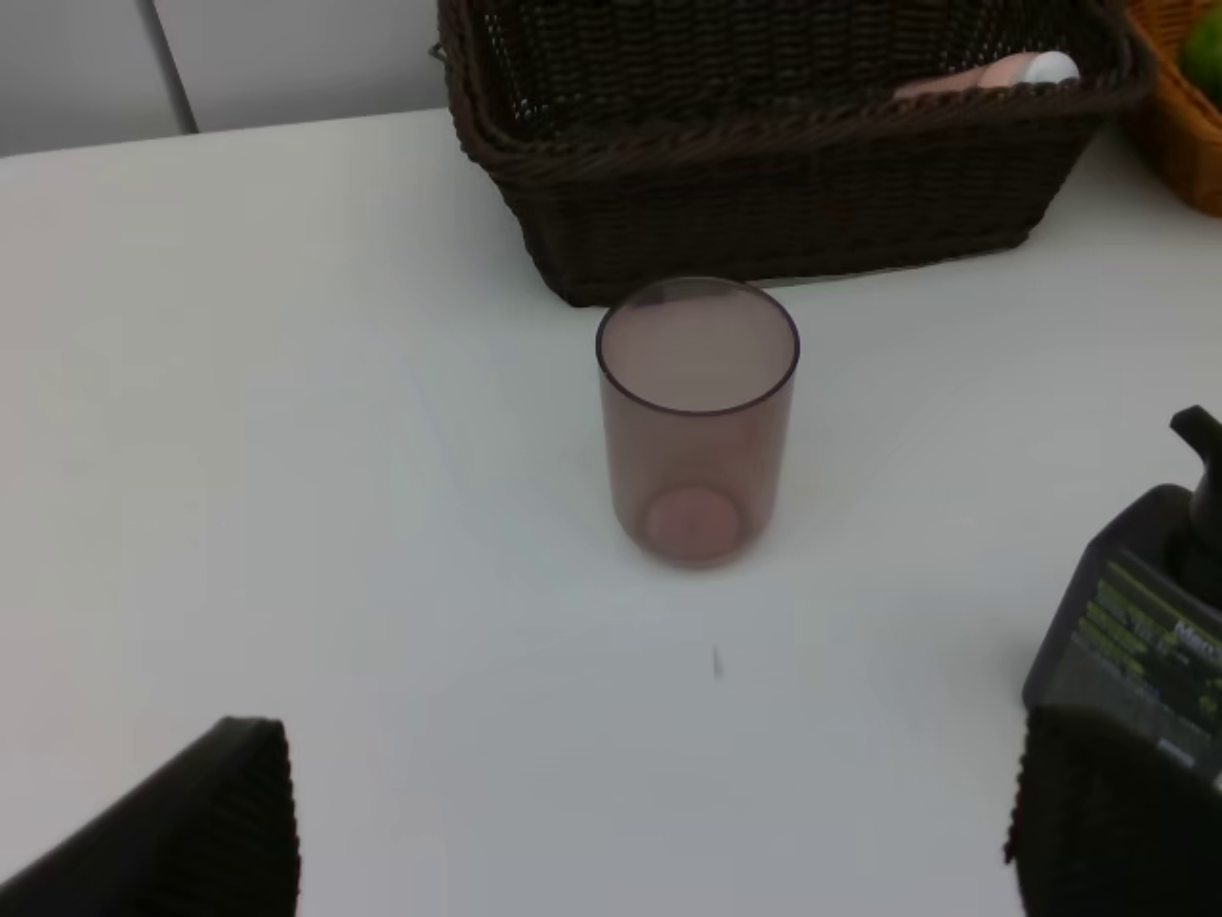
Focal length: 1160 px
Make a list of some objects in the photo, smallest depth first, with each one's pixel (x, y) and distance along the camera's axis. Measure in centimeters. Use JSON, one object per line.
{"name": "dark brown wicker basket", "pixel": [1108, 822], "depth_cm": 9.9}
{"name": "black plastic bottle", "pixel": [1135, 637], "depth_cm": 34.3}
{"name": "translucent pink cup", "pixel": [697, 375], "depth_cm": 43.2}
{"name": "dark brown wicker basket", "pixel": [631, 144], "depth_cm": 46.4}
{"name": "pink tube with white cap", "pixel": [1026, 67], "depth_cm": 52.1}

